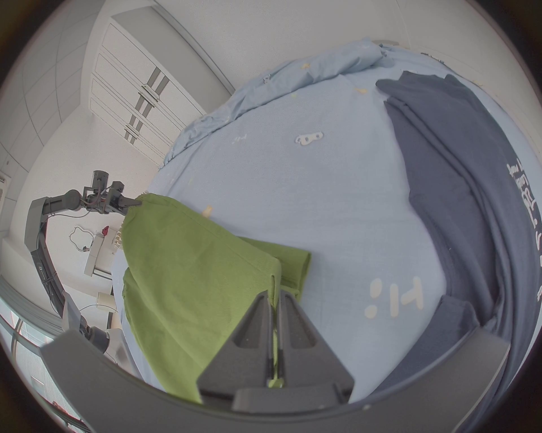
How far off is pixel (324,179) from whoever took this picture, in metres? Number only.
0.174
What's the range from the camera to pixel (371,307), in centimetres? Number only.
9.1
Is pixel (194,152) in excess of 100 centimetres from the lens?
no
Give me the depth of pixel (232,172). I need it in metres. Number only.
0.299
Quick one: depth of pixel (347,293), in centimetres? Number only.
10.7
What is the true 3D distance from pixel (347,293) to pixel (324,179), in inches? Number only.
5.2
